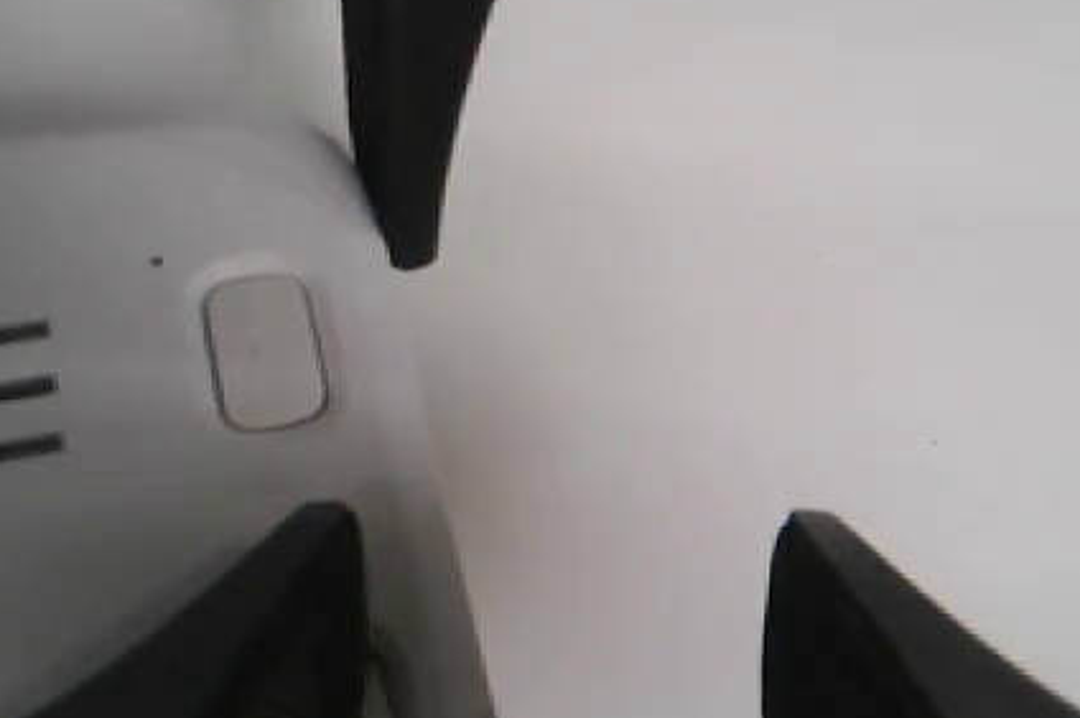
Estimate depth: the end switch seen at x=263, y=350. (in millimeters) It's about 129 millimeters away.
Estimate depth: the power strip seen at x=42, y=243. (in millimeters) It's about 127 millimeters away.
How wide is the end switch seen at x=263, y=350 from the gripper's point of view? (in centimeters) Something like 1.1 centimeters.
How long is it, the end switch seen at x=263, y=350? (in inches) 0.7 inches.
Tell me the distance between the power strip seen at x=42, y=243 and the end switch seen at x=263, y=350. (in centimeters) About 2.4 centimeters, straight-line.
